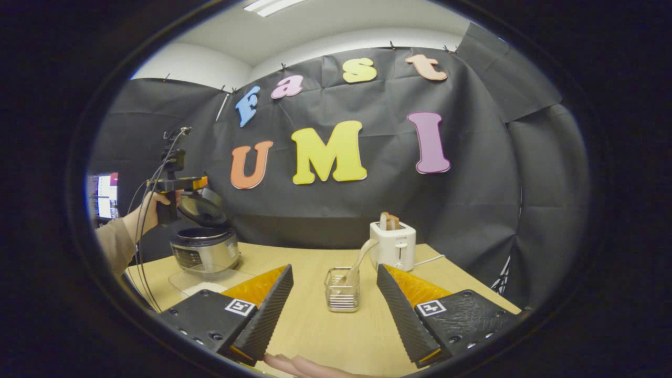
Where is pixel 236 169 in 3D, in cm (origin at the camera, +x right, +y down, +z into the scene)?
(-57.4, -23.8, 89.7)

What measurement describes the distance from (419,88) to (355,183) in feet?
2.061

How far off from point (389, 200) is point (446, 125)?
458 millimetres

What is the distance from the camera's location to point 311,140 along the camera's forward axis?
2.495ft

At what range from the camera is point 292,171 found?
0.799m

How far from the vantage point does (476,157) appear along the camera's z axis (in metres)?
0.521

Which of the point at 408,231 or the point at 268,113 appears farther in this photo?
the point at 268,113

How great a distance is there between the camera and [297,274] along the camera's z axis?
525 millimetres

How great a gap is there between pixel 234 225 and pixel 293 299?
733 millimetres

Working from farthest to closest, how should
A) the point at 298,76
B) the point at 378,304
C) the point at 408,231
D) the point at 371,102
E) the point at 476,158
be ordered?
the point at 298,76, the point at 371,102, the point at 476,158, the point at 408,231, the point at 378,304

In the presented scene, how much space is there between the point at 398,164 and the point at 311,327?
0.674m

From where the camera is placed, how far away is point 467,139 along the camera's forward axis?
1.721 feet

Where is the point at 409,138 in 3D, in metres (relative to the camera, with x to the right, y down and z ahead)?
(0.312, -0.306, 0.611)

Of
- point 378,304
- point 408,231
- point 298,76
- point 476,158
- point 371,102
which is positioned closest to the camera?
point 378,304

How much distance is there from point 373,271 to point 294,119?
33.87 inches

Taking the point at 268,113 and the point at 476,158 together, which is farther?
the point at 268,113

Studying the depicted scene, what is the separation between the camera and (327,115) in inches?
28.76

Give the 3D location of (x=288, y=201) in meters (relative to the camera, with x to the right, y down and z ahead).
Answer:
(-0.210, -0.018, 0.799)

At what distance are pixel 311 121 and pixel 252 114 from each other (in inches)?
18.24

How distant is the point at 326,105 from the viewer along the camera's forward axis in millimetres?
729

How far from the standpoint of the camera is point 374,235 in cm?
55.1

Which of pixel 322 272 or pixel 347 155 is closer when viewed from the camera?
pixel 322 272

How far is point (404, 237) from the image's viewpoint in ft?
1.481
